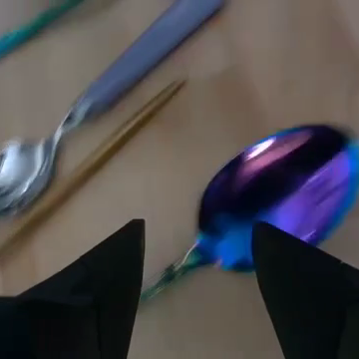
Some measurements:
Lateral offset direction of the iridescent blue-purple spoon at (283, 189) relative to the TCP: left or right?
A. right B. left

A. right

